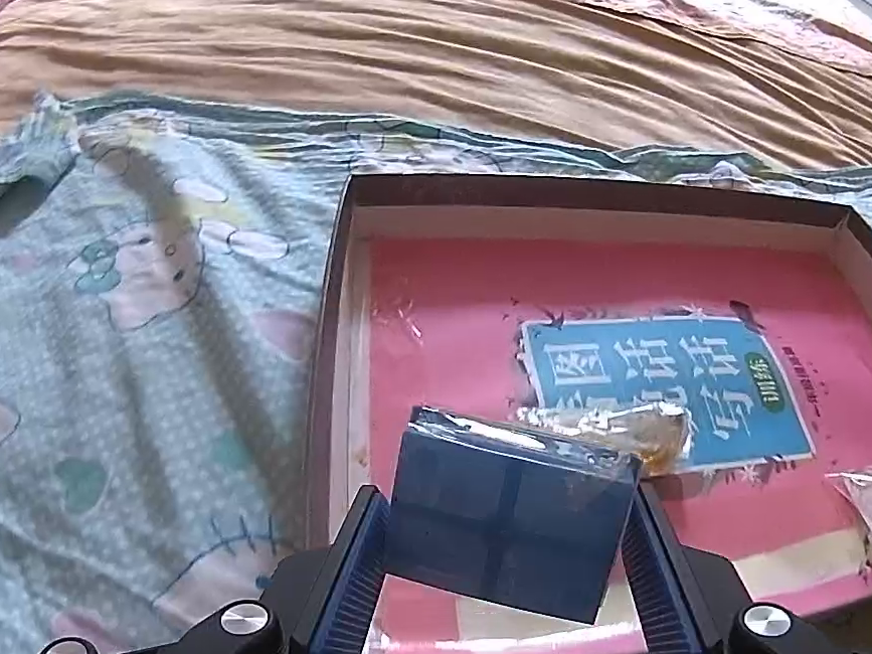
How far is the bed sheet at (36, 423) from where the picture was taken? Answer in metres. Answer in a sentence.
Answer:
The camera is separated from the bed sheet at (36, 423) by 0.210 metres.
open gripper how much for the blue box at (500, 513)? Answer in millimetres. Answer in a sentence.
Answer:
For the blue box at (500, 513), the width is 43 millimetres.
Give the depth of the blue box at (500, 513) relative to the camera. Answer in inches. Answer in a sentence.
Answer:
From the lens, the blue box at (500, 513) is about 4.4 inches away.
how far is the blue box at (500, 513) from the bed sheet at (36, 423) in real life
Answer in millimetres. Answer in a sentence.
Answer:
The distance from the bed sheet at (36, 423) to the blue box at (500, 513) is 222 millimetres.
